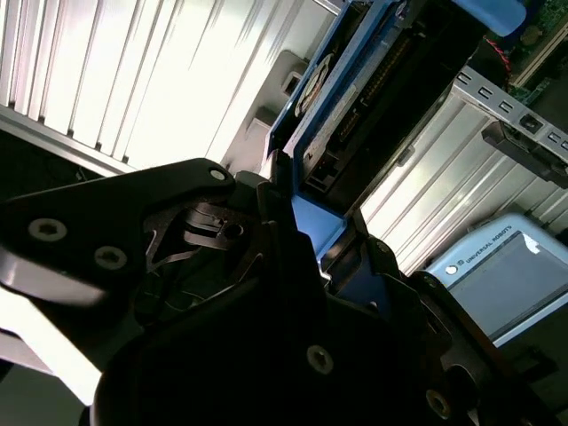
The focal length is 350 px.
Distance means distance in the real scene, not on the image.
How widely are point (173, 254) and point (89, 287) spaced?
40 mm

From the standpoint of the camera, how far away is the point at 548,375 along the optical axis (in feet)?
6.584

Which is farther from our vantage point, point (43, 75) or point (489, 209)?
point (489, 209)

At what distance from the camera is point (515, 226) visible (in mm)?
496

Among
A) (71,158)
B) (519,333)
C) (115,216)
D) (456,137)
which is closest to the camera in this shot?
(115,216)

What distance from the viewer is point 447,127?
1.517 feet

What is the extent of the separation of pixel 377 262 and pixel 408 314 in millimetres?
27

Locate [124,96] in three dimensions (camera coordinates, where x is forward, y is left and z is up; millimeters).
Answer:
(456, 207, 150)

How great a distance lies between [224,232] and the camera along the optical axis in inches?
4.35

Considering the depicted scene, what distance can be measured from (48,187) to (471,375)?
5.608 feet

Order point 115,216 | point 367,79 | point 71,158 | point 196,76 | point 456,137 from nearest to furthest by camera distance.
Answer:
point 115,216, point 367,79, point 196,76, point 456,137, point 71,158

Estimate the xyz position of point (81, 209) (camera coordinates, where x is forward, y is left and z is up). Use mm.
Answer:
(75, 43, 0)

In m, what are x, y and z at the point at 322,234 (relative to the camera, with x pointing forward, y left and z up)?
(0.139, -0.016, -0.009)

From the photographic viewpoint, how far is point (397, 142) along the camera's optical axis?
12.7cm

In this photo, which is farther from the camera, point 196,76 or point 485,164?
point 485,164

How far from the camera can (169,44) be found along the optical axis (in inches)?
16.61

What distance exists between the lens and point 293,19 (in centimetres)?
40.3

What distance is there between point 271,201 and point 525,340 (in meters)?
2.330

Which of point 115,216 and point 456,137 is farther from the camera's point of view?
point 456,137

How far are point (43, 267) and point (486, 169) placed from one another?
1.788ft

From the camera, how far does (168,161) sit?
0.503 m

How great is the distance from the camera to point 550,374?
2004 mm

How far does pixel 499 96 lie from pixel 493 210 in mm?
303
